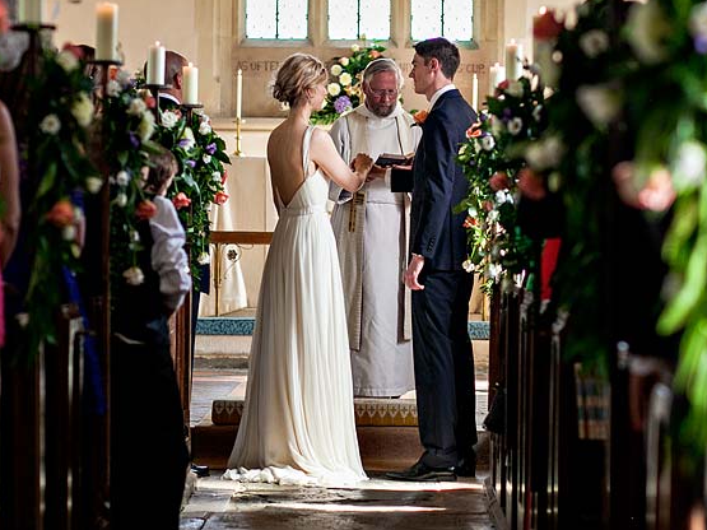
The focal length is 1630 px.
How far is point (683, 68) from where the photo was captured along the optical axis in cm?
234

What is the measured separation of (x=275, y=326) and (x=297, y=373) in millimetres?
226

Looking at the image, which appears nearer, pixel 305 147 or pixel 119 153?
pixel 119 153

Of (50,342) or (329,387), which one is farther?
(329,387)

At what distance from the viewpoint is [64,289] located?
437cm

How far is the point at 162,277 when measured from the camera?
497 cm

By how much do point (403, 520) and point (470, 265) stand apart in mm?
1306

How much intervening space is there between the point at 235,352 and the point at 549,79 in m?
7.89

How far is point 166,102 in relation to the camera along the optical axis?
6268mm

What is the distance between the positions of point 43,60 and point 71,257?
1.74ft

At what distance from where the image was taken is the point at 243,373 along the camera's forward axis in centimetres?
1110

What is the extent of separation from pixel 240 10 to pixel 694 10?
1223 centimetres

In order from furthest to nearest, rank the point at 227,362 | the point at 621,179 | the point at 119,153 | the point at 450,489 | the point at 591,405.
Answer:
1. the point at 227,362
2. the point at 450,489
3. the point at 119,153
4. the point at 591,405
5. the point at 621,179

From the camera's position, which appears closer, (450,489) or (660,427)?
(660,427)

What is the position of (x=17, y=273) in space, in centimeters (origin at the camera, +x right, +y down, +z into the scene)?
(-85, 2, 411)

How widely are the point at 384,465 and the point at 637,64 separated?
483 cm

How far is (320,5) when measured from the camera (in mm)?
14317

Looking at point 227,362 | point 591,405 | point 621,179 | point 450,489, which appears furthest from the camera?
point 227,362

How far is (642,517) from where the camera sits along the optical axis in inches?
133

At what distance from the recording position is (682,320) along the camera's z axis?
2.52m

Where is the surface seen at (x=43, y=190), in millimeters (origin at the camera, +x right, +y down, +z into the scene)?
(-789, -190, 4158)

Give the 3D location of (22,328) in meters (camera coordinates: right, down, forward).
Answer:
(-0.79, 0.15, 3.91)

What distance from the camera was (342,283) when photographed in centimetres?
760
